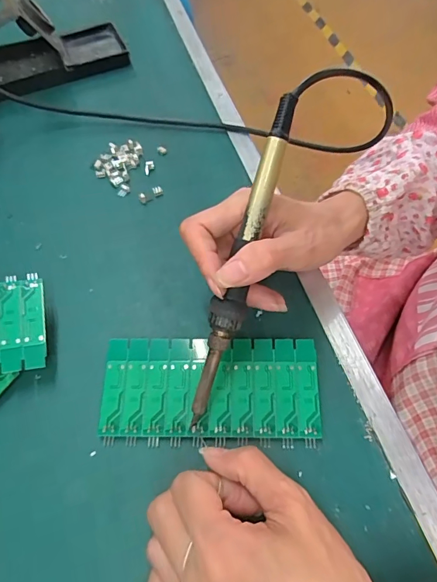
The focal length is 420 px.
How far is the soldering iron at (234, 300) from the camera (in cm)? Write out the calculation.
Edge pixels: (281, 98), (202, 418)
Real size across the line of sight ≈ 19.4 cm
Size in pixels = √((281 − 202)² + (418 − 98)²) = 330 px
Distance = focal length × real size ÷ size in pixels = 420 × 19.4 ÷ 330 = 24.7 cm
